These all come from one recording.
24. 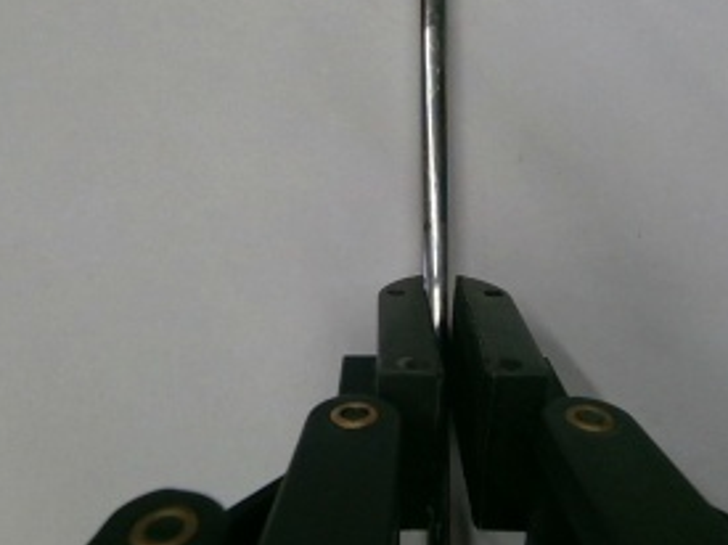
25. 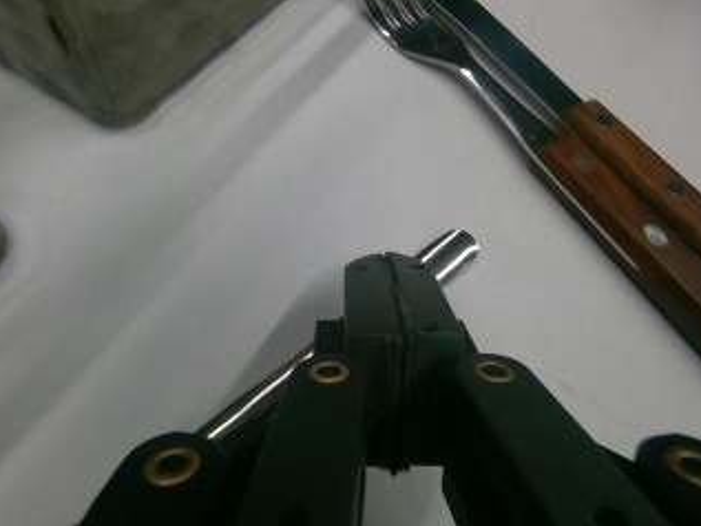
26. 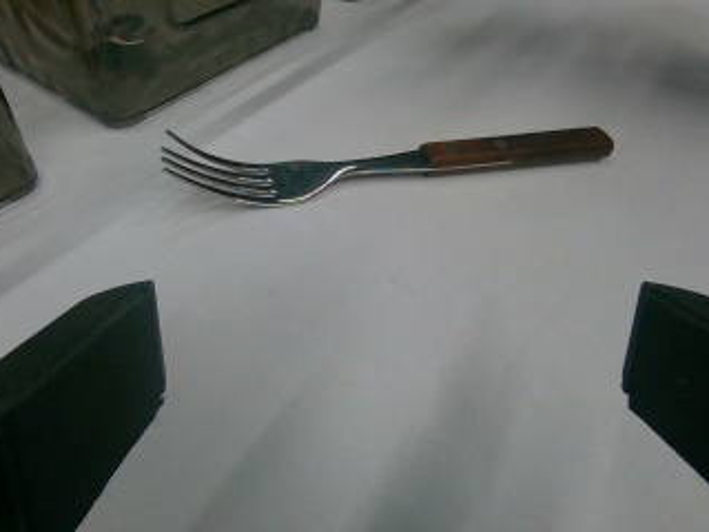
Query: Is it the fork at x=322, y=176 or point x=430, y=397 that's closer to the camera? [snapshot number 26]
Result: Going with point x=430, y=397.
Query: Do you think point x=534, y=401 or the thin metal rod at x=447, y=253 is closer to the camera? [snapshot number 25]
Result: Point x=534, y=401 is nearer.
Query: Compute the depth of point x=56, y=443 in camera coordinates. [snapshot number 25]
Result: Point x=56, y=443 sits about 3.7 inches away.
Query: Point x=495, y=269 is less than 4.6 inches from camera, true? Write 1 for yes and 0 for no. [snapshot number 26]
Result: 0
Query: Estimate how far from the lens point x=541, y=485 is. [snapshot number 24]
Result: Roughly 2.7 inches.
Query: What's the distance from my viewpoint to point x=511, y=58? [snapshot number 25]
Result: Maybe 6.2 inches.
